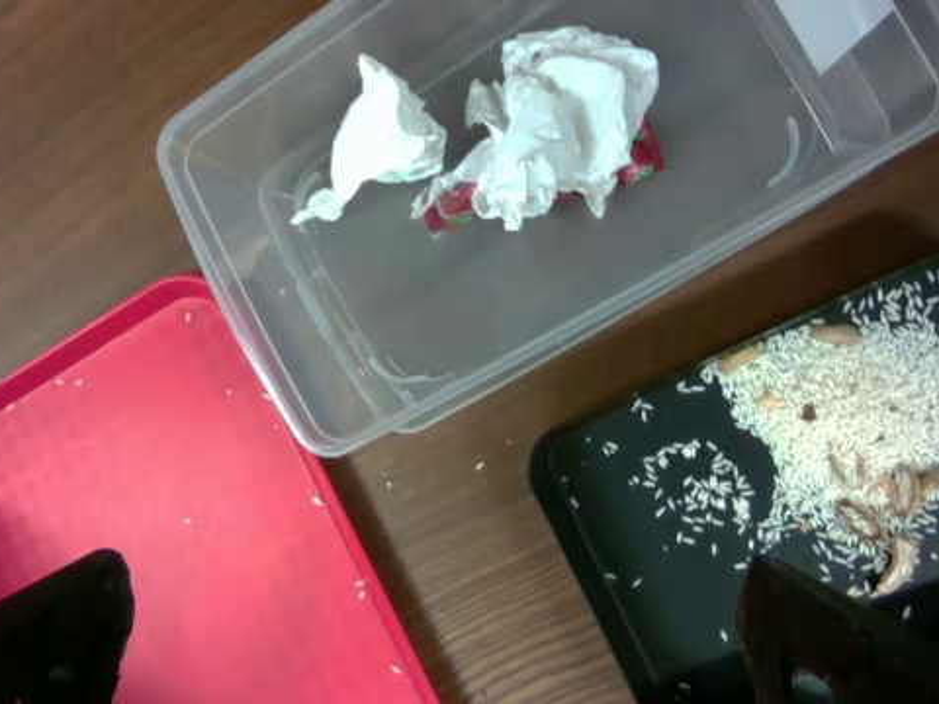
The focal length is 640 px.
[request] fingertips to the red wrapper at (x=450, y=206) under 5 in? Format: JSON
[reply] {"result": false}
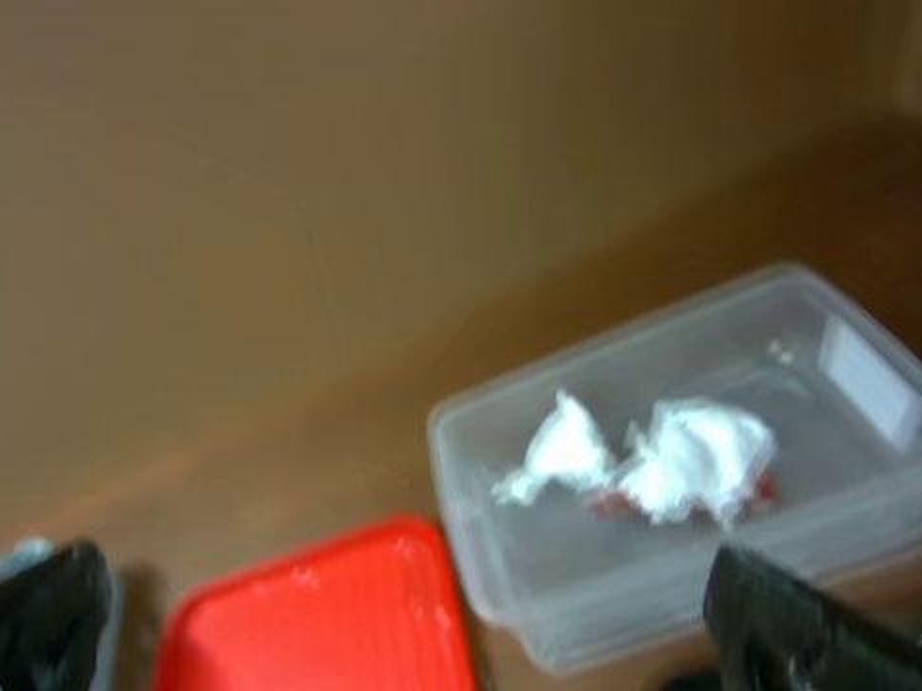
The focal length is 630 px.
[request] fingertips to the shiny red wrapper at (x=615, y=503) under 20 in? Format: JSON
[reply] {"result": true}
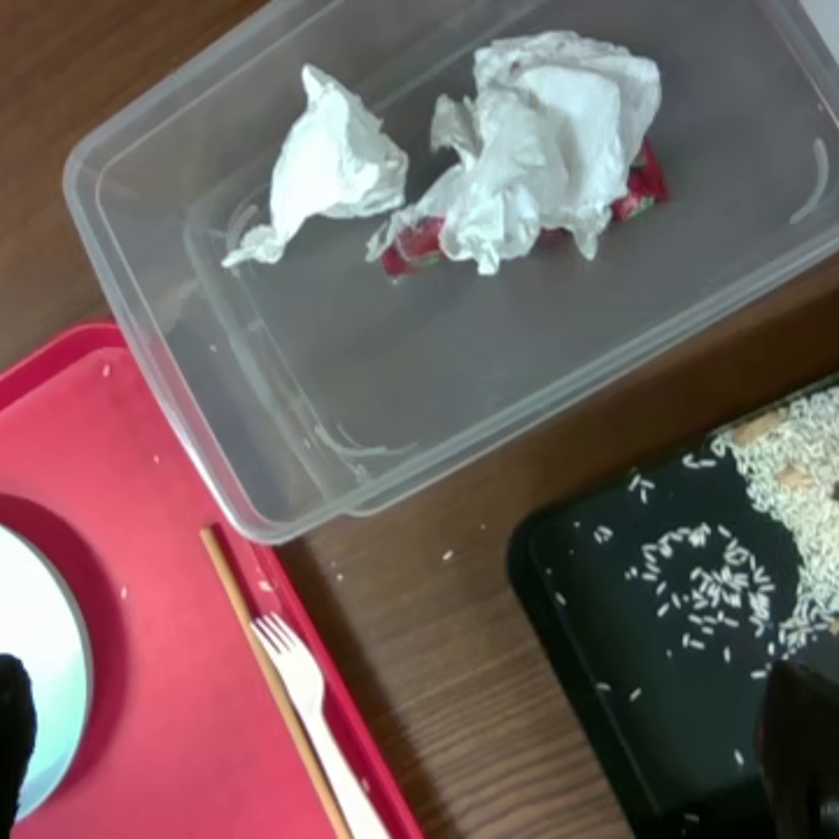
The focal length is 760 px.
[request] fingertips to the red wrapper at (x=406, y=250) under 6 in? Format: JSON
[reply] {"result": false}
